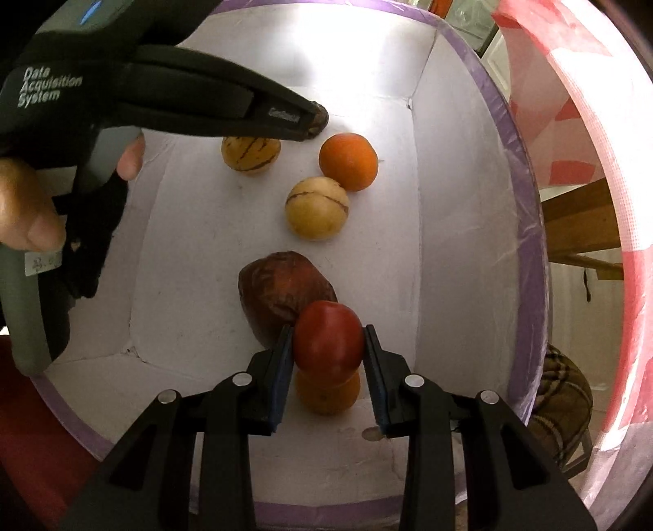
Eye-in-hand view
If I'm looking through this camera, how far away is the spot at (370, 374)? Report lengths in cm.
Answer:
9.0
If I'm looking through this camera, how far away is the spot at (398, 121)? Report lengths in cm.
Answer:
21.3
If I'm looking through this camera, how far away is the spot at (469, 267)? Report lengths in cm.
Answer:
12.3
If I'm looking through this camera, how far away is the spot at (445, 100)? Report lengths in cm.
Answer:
14.1
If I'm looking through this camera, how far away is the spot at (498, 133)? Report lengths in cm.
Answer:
9.2
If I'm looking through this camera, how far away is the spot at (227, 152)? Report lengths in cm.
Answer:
16.3
